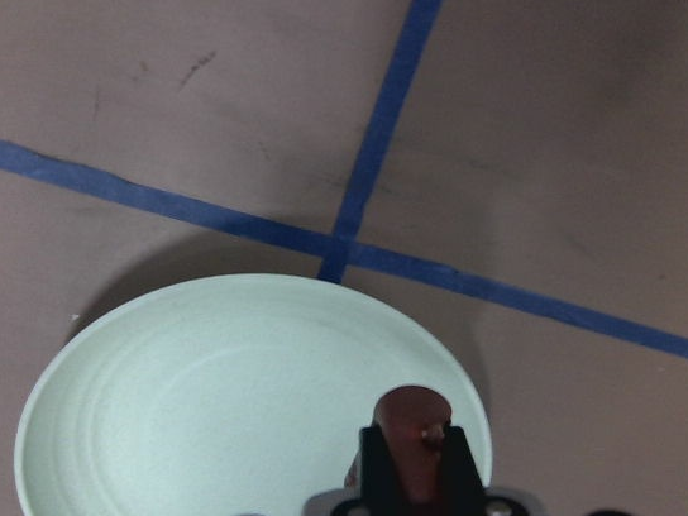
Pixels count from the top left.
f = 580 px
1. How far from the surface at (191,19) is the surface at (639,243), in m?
0.199m.
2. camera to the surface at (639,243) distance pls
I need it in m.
0.246m.
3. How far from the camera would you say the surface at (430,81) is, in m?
0.214m.
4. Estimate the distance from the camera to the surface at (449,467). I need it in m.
0.135m.
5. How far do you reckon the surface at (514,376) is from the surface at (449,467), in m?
0.145m.
